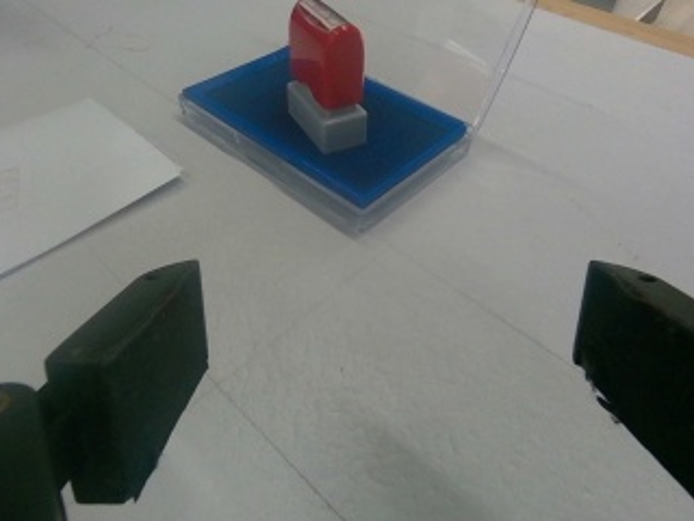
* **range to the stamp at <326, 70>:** 20.9 cm
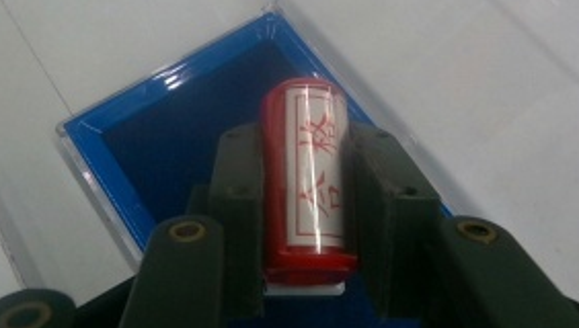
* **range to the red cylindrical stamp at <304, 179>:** 9.1 cm
